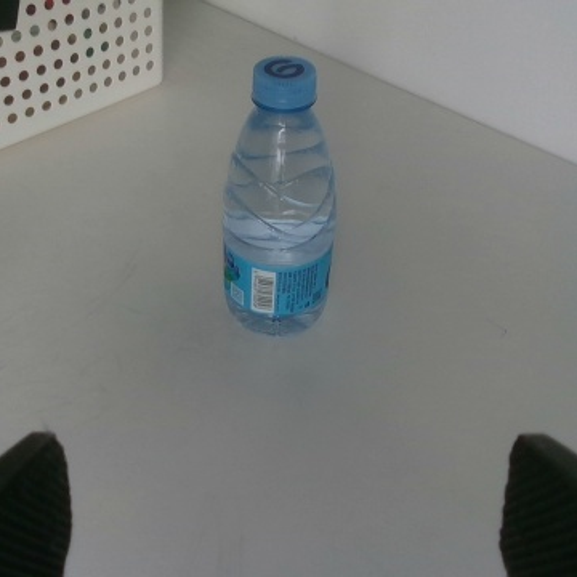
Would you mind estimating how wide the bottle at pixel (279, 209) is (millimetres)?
61
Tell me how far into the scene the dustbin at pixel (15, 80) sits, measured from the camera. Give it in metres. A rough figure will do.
0.56
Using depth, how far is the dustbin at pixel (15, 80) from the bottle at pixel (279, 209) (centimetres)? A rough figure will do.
29
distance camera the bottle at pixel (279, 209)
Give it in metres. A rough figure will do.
0.39
